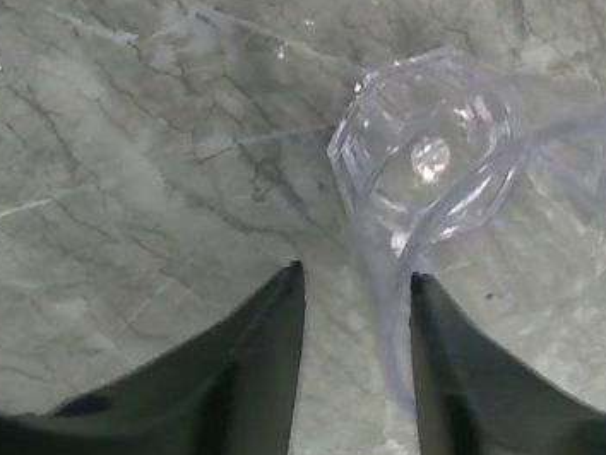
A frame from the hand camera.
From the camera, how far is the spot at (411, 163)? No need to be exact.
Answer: 214 millimetres
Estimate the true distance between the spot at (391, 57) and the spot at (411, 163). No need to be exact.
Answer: 36 millimetres
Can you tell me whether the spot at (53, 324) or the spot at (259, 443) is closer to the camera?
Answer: the spot at (259, 443)
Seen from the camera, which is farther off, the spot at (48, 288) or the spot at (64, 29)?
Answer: the spot at (48, 288)
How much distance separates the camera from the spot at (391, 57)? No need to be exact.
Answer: 197 millimetres
